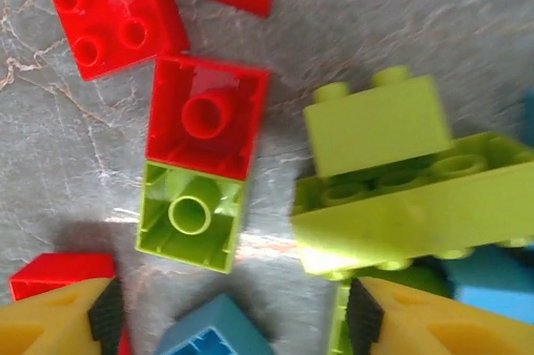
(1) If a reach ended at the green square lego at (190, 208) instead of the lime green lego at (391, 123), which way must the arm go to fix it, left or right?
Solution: Right
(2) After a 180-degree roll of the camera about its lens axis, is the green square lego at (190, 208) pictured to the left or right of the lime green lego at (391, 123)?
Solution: Right
